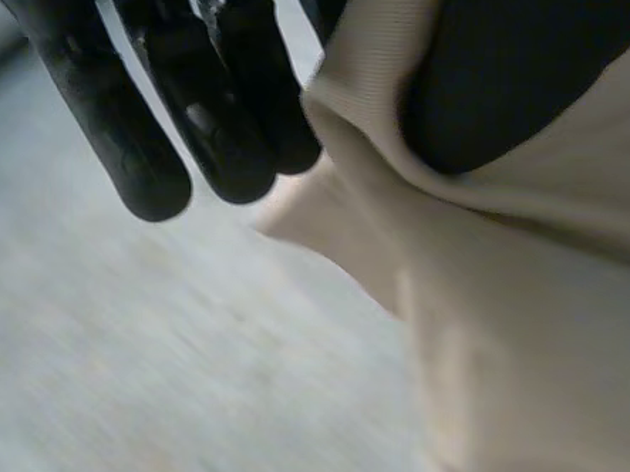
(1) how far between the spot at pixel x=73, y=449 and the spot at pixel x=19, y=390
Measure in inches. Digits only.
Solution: 6.2
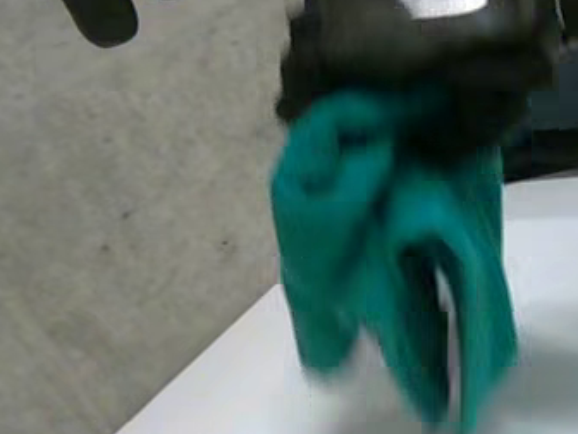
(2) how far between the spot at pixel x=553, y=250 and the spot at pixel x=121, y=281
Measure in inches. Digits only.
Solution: 16.6
